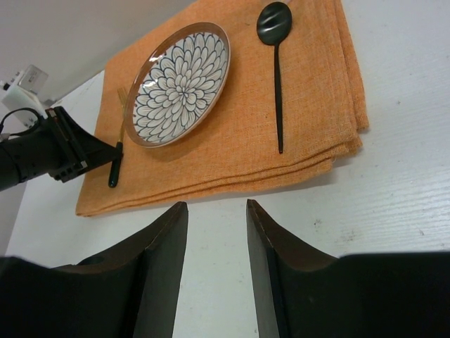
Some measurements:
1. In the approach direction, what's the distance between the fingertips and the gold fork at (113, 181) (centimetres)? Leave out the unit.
18.9
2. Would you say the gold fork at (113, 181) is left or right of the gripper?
left
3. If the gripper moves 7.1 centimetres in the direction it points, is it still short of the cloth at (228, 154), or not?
Yes.
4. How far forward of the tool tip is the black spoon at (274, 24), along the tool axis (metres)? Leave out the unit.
0.281
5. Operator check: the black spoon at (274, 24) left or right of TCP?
right
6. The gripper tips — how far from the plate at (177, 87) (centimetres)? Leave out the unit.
33.1
